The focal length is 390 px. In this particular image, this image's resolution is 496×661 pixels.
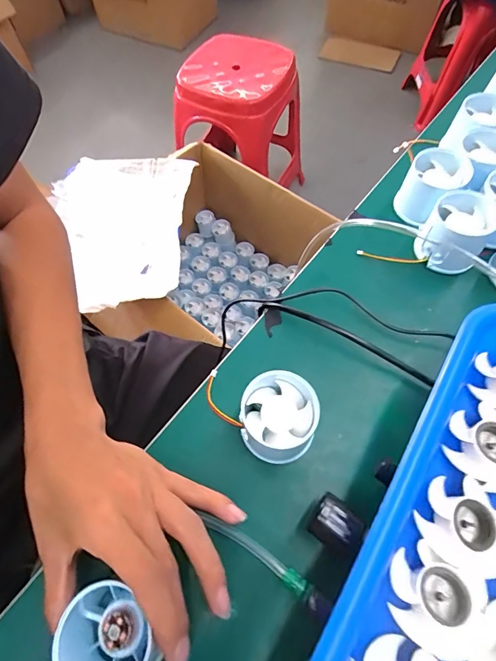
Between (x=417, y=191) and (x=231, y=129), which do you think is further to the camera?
(x=231, y=129)

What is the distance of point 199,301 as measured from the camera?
960mm

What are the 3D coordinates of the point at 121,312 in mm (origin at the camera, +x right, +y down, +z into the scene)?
(-244, -35, 744)

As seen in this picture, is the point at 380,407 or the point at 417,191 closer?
the point at 380,407

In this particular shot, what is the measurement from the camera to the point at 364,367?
12.95 inches

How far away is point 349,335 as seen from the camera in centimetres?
31.7

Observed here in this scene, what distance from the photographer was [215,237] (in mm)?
1063

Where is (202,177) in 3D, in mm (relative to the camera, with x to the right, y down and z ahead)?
(-114, -384, 955)

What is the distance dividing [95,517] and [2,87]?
301mm

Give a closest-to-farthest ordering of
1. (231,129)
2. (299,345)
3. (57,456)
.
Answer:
1. (57,456)
2. (299,345)
3. (231,129)

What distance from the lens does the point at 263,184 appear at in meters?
0.83

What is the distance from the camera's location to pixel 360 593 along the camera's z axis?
0.20 metres

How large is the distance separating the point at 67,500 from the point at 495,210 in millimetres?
391

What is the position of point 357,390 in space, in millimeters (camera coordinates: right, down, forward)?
(88, 48, 320)

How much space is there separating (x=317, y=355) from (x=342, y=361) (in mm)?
21

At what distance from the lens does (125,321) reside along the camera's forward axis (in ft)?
2.44

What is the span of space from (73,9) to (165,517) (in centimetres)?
256.2

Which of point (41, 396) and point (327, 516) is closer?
point (327, 516)

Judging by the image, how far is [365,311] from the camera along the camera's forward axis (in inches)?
13.26

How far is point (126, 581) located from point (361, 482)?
0.537 ft

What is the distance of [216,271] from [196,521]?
85.1 cm

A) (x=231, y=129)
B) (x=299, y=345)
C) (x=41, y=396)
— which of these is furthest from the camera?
(x=231, y=129)

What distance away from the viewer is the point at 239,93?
0.90 metres
